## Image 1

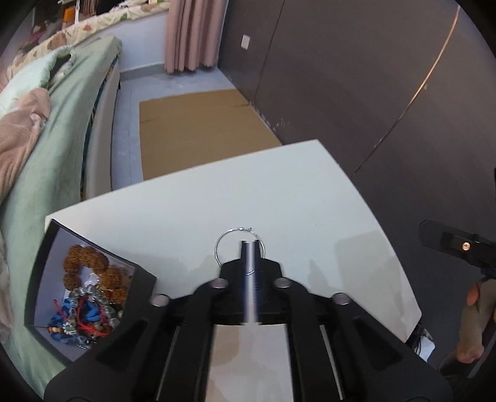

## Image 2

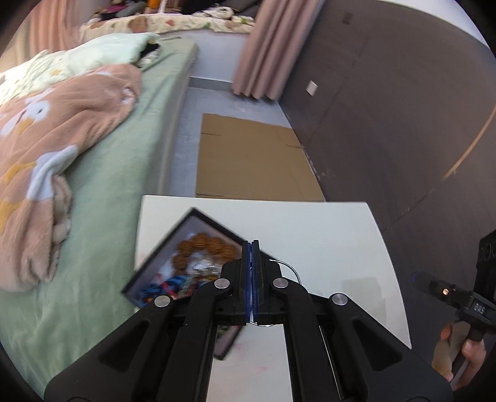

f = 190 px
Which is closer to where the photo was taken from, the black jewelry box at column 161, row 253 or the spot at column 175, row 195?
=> The black jewelry box at column 161, row 253.
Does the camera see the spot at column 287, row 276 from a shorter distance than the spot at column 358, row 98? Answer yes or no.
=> Yes.
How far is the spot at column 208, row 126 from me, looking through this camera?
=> Approx. 112.4 cm.
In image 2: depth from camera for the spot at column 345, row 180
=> Approx. 88.2 cm.
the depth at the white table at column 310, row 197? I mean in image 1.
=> Approx. 24.4 cm.
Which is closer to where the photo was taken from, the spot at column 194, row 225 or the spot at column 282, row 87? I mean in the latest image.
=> The spot at column 194, row 225.
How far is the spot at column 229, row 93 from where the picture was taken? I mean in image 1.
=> Approx. 115.4 cm.
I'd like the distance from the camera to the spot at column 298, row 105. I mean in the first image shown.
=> Approx. 77.9 cm.
